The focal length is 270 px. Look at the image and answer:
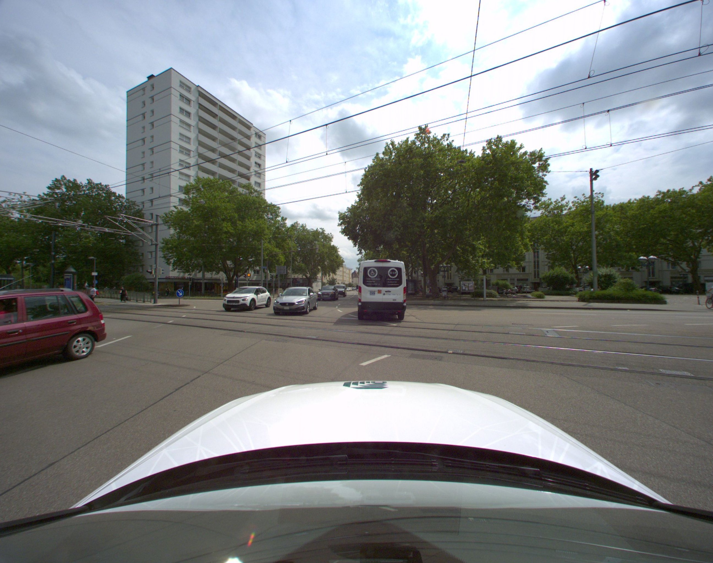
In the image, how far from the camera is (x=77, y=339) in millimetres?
5633

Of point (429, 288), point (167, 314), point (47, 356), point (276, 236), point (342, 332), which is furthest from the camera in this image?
point (276, 236)

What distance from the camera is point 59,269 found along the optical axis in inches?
2079

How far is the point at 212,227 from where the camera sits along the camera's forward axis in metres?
45.2

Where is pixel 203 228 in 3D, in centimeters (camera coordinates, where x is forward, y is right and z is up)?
(4149, -2459, 796)

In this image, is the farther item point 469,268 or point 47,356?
point 469,268

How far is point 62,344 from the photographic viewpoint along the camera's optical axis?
5.31 meters

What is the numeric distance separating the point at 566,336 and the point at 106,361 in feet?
36.7

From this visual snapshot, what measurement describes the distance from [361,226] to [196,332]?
2540cm

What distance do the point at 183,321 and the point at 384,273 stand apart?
8757mm

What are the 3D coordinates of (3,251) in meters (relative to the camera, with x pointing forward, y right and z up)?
(42.93, -57.53, 4.57)

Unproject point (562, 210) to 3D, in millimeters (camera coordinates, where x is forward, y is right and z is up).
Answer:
(50172, 37734, 12837)

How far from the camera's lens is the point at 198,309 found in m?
18.3

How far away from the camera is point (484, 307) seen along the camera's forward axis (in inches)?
796

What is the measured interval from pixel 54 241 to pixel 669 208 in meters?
102

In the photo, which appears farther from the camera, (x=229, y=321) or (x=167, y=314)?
(x=167, y=314)

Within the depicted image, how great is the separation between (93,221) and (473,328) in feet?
215

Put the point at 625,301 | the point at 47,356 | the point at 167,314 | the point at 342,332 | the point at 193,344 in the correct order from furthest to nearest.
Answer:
the point at 625,301
the point at 167,314
the point at 342,332
the point at 193,344
the point at 47,356

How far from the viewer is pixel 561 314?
14.2 meters

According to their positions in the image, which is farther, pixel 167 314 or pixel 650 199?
pixel 650 199

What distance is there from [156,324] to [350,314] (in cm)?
834

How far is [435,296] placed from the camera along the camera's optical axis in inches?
1235

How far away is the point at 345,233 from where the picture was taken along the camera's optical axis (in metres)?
30.6
